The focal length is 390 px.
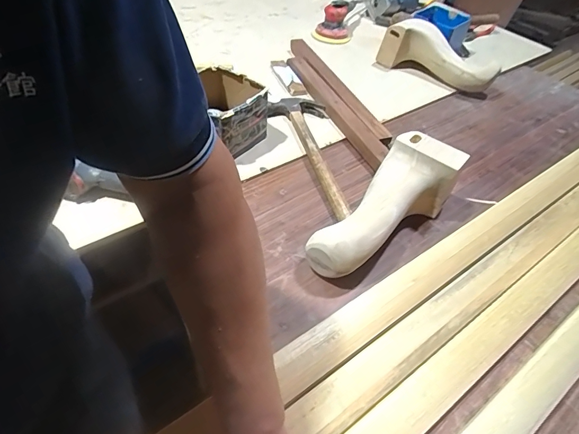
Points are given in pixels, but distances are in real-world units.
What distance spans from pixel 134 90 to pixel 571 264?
0.681 meters

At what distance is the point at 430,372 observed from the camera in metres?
0.470

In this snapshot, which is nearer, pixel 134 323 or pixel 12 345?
pixel 12 345

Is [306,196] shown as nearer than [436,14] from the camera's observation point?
Yes

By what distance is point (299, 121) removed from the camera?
810mm

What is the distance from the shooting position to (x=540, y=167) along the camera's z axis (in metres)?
0.836

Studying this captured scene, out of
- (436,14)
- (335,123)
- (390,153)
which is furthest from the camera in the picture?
(436,14)

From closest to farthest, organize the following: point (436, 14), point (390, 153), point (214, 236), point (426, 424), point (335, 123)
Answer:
point (214, 236), point (426, 424), point (390, 153), point (335, 123), point (436, 14)

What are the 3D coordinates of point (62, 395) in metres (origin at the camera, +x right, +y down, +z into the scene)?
(-0.241, 0.189, 0.417)

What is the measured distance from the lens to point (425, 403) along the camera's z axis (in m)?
0.452

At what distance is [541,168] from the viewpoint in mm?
835

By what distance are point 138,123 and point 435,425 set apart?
453mm

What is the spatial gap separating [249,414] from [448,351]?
0.918 feet

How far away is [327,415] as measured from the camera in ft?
1.403

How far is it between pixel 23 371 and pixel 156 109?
262 mm

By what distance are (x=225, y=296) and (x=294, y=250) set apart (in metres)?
0.300

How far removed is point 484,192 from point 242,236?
1.944 ft

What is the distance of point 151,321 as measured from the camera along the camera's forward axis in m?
1.161

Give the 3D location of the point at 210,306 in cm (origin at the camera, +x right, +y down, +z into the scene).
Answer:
(-6.5, 7.4, 32.3)

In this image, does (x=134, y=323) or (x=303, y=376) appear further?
(x=134, y=323)

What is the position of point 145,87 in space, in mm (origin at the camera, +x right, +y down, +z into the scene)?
(-90, -81, 245)

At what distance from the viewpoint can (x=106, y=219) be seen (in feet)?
2.161

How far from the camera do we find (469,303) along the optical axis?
54.6cm
